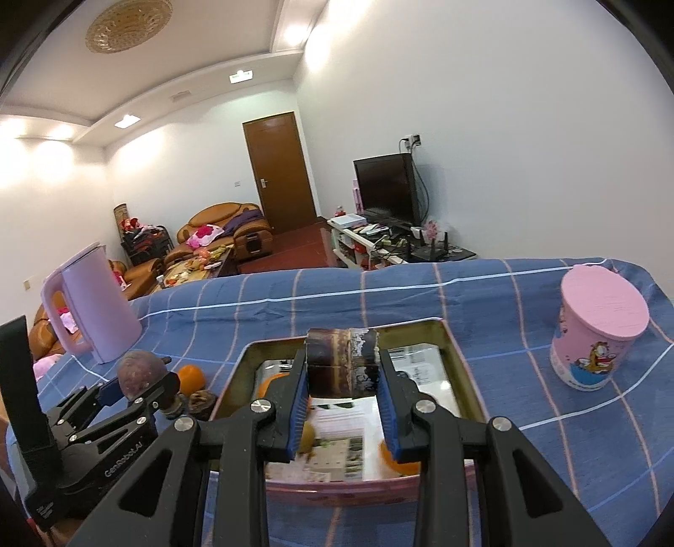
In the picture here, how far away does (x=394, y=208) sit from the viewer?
160.4 centimetres

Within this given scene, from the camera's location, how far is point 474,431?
0.066m

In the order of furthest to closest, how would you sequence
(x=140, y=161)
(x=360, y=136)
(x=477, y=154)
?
(x=140, y=161)
(x=360, y=136)
(x=477, y=154)

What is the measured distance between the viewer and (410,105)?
124.8cm

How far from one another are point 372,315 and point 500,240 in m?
1.067

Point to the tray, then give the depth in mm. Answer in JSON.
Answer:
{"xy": [464, 370], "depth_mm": 176}

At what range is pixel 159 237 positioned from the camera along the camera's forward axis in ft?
10.633

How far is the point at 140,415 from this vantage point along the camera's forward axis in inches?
4.50

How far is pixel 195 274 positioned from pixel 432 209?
1.734 metres

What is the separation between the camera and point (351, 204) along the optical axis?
280.8cm

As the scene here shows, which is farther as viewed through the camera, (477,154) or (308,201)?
(308,201)

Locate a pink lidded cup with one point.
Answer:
[596,333]

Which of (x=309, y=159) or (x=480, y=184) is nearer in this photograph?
(x=480, y=184)

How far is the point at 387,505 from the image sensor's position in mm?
128

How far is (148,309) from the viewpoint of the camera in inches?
17.15

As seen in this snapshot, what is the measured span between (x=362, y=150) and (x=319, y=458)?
2366 mm

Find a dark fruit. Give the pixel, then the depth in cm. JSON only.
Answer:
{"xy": [200, 400], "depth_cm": 22.2}

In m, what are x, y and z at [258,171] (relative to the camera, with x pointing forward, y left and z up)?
(3.778, 1.341, 1.952)

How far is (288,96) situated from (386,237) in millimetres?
3680

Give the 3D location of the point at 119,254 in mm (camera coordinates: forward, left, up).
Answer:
(3047, 3614, 584)
